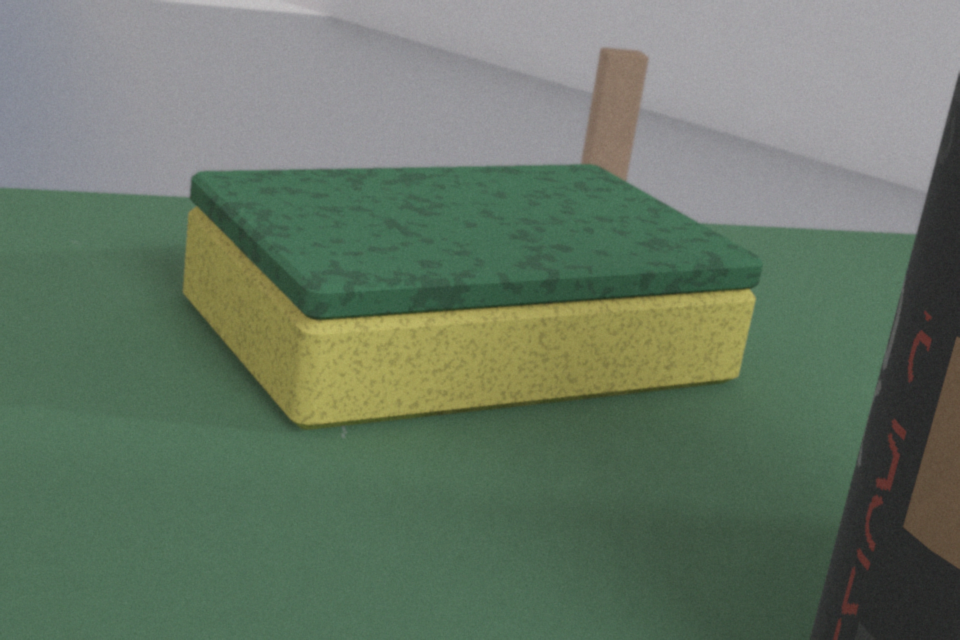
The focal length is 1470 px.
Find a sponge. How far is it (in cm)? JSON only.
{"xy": [460, 288], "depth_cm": 24.3}
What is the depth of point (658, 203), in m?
0.299
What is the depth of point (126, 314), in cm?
27.5
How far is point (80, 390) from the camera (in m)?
0.243
